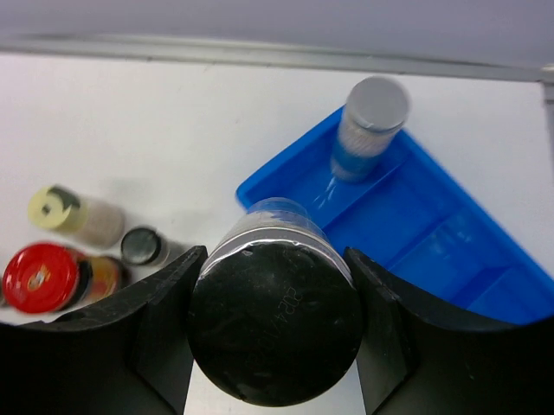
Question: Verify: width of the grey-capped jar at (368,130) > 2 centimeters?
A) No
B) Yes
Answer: B

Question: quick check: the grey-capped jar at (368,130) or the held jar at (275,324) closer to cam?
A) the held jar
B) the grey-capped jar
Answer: A

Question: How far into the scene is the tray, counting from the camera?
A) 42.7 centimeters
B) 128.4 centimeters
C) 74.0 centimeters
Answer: A

